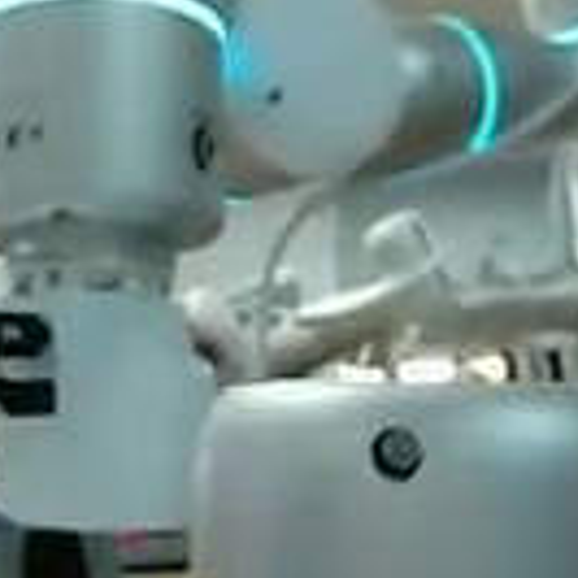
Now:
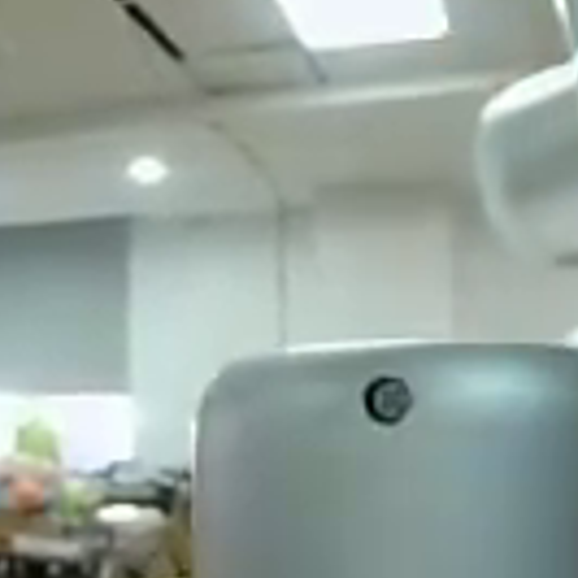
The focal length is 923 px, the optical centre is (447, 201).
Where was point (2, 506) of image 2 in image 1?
out of view
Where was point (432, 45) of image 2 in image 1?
out of view
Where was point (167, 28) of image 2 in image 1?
out of view
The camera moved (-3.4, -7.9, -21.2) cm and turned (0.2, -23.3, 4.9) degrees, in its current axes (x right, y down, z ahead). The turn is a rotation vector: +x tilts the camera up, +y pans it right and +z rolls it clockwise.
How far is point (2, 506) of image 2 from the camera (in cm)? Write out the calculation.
In image 1: out of view, so can't triangulate
Estimated depth ≈ 205.6 cm
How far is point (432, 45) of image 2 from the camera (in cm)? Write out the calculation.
In image 1: out of view, so can't triangulate
Estimated depth ≈ 397.0 cm
